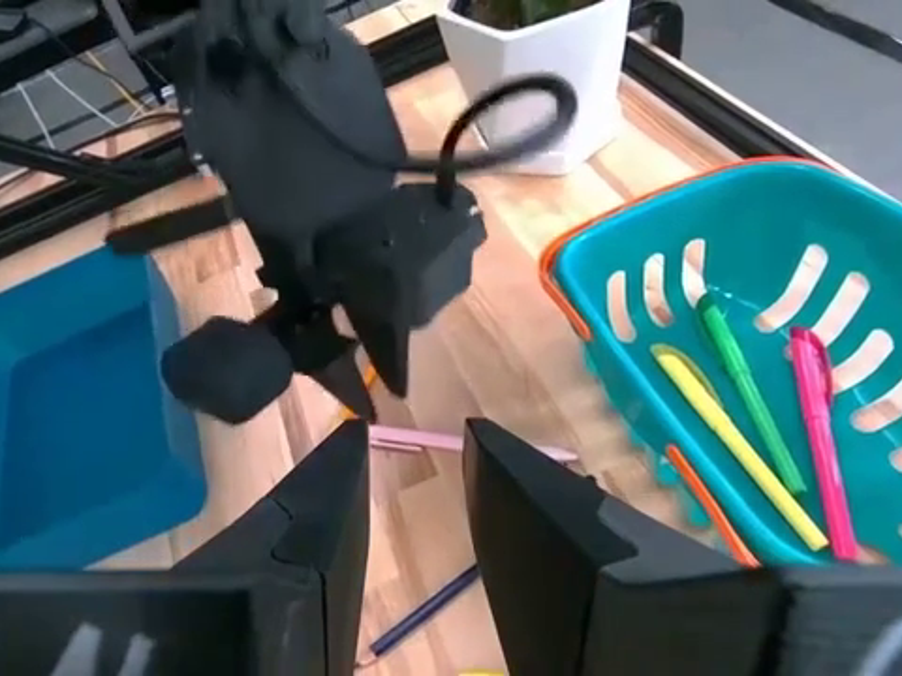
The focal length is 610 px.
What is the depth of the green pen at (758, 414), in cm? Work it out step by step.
Physical size ≈ 13.1 cm
Edge pixels: (703, 297), (796, 493)
Size in the image = √((796 − 703)² + (493 − 297)²) = 217 px
Depth = focal length × physical size / size in the image = 610 × 13.1 / 217 = 36.8 cm
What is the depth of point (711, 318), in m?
0.388
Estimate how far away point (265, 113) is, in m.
0.205
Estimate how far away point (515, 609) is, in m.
0.080
